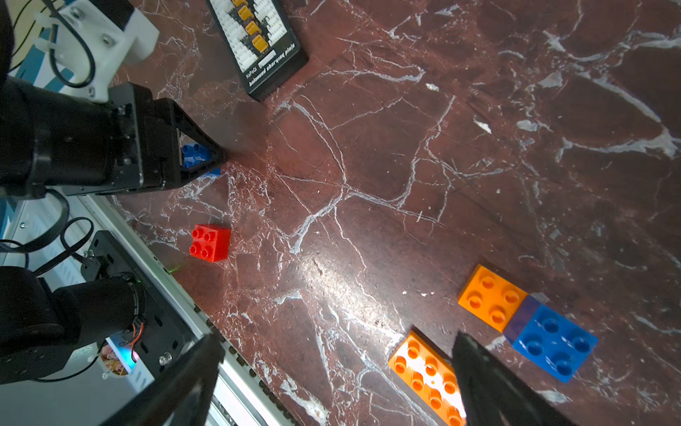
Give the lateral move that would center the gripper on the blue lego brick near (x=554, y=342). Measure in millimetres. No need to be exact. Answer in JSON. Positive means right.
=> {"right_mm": 131}
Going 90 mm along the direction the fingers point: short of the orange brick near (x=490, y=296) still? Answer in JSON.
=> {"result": false}
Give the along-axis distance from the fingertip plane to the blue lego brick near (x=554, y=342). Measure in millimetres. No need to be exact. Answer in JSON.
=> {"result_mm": 33}
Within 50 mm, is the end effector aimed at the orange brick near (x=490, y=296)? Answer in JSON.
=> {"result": false}
